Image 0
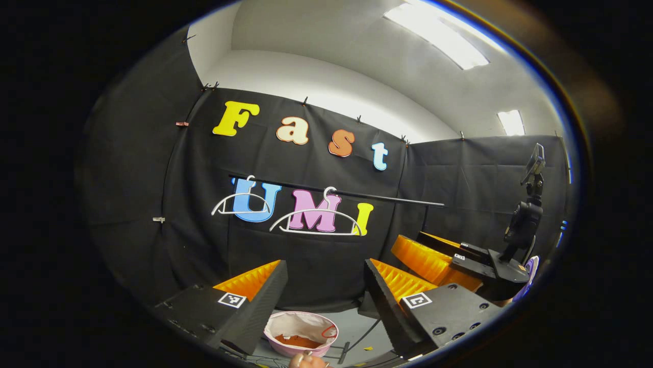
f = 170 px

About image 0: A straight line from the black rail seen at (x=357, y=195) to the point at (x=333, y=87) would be 1.623 m long.
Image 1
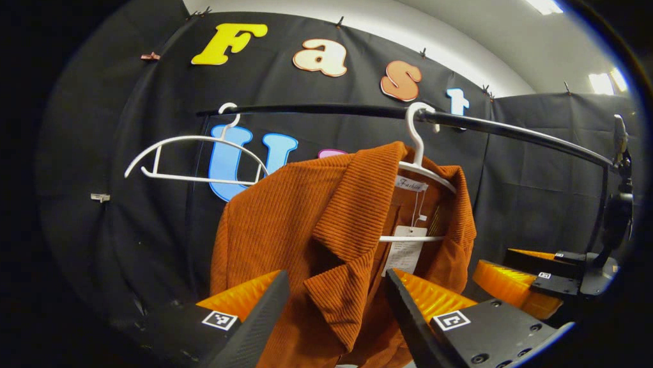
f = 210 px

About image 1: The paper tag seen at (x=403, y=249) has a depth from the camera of 0.253 m.
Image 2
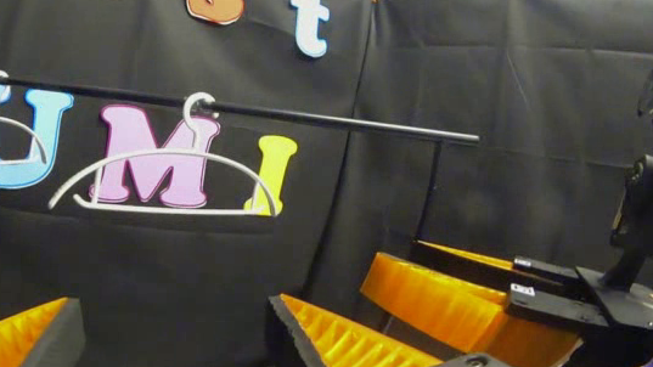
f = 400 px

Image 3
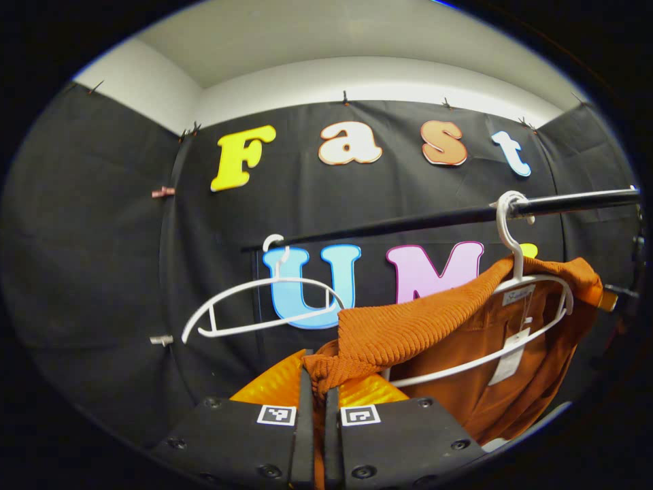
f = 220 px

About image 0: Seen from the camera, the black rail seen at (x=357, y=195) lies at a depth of 0.624 m.
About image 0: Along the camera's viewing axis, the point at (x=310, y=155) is 1.153 m out.
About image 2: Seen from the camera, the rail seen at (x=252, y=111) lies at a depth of 0.543 m.
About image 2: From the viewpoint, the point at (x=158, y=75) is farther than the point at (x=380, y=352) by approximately 0.849 m.
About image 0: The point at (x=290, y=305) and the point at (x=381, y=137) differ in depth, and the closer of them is the point at (x=290, y=305).
